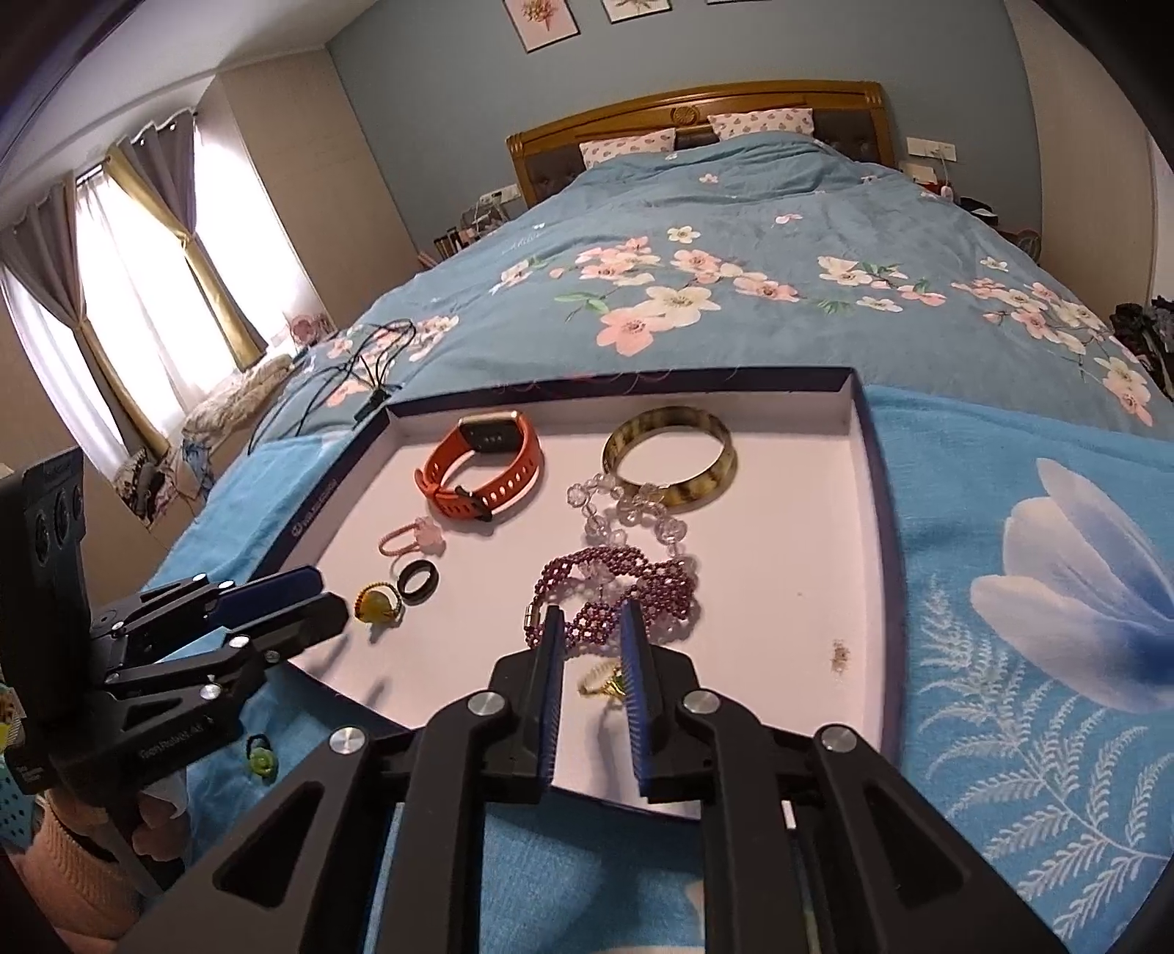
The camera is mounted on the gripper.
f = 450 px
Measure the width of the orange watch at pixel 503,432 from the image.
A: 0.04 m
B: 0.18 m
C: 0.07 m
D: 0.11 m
C

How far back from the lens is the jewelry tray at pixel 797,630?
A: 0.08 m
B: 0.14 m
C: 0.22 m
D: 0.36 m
B

